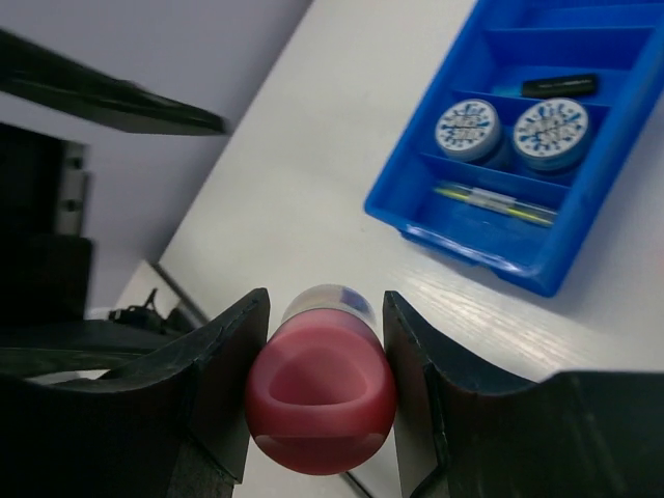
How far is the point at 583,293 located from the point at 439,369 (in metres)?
0.354

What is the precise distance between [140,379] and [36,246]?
0.463 ft

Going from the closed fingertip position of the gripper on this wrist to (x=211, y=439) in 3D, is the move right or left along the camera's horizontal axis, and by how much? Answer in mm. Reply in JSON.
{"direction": "left", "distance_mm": 21}

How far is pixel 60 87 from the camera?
0.441 ft

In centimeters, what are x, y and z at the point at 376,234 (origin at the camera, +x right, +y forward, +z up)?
(4.5, 52.7, 1.4)

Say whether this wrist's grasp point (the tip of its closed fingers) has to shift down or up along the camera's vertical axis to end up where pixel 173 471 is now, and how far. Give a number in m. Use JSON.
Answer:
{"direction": "down", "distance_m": 0.020}

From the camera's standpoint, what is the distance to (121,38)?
2.269 feet

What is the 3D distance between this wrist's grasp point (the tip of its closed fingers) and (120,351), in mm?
79

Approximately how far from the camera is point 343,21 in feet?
2.451

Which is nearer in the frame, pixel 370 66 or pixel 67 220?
pixel 67 220

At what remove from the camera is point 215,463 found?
8.5cm

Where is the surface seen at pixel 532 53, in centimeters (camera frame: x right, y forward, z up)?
(21.7, 45.7, 21.9)

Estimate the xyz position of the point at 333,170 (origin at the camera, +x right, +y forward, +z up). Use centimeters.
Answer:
(-1.1, 61.9, 11.4)

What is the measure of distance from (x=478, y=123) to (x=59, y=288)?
0.376 metres

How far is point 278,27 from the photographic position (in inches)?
34.03

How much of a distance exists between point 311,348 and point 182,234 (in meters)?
0.775

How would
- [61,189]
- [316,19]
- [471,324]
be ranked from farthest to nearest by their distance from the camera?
[316,19]
[471,324]
[61,189]

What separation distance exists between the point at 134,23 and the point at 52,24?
0.398 feet

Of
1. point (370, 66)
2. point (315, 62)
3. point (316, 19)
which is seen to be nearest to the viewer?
point (370, 66)

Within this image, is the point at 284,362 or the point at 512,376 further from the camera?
the point at 284,362

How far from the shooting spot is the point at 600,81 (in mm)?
422

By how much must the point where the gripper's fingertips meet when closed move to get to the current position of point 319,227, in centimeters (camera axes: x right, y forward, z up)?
(-2.6, 44.2, 4.6)

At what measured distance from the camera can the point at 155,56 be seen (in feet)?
2.405

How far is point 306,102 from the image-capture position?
0.725m

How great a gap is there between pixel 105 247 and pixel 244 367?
804mm

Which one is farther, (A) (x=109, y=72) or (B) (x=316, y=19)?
(B) (x=316, y=19)

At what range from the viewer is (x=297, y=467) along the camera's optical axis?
0.321ft
